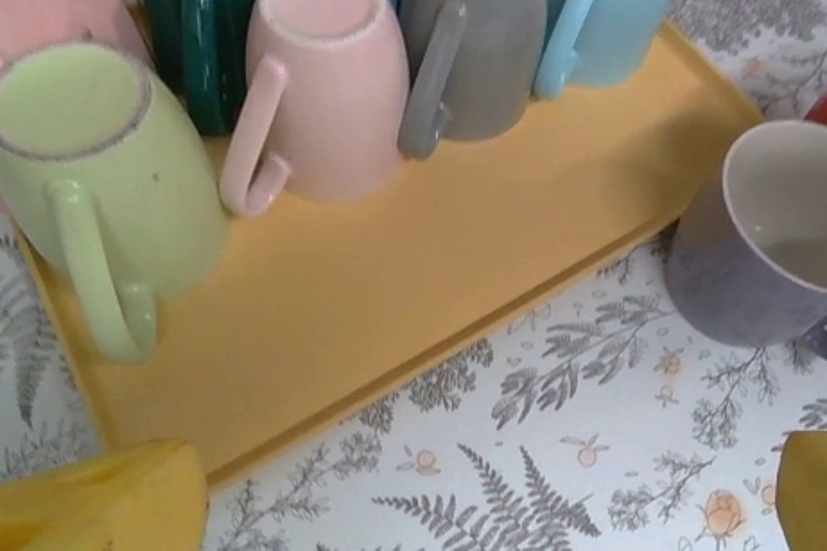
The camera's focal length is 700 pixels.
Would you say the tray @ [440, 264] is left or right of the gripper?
left

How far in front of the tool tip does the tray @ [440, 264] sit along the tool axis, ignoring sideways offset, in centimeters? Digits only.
24

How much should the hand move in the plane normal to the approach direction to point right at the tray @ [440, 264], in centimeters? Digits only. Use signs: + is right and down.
[-2, 11]

